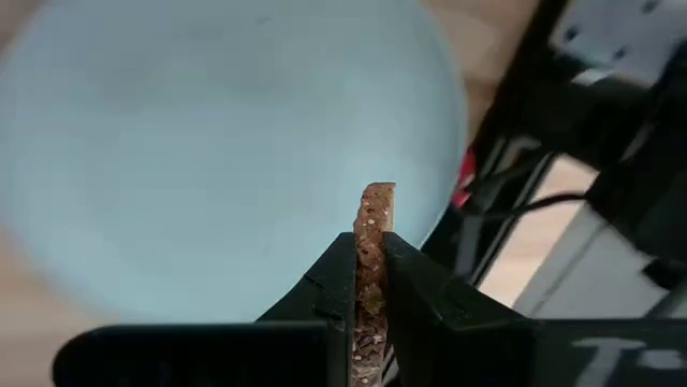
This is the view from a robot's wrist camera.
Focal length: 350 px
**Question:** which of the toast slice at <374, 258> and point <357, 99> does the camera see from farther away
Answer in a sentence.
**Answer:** The farther one is point <357, 99>.

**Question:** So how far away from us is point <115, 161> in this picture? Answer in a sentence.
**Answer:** It's about 19.5 centimetres away.

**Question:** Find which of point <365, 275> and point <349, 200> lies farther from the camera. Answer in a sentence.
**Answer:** Point <349, 200> is further.

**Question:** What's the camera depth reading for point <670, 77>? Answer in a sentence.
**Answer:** The camera is 17.8 centimetres from point <670, 77>.

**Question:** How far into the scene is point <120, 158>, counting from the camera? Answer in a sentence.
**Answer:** I'd estimate 19.5 centimetres.

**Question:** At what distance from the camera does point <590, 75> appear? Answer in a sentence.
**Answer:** That's 20.2 centimetres.

